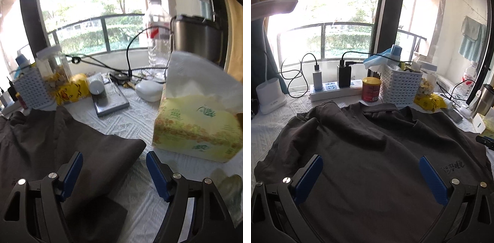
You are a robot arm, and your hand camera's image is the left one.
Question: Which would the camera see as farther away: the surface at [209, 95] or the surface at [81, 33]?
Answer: the surface at [81, 33]

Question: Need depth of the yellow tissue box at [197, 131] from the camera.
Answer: 9.6 centimeters or so.

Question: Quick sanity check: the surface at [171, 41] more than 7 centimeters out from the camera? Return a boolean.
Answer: true

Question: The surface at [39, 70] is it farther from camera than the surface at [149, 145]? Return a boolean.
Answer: true

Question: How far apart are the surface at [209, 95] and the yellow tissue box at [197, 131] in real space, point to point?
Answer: Best guess: 3.9 centimeters.

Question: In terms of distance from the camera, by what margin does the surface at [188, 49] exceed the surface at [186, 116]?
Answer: It's 2.3 centimeters deeper.

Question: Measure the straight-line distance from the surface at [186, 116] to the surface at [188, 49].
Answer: Best guess: 11.4 centimeters.

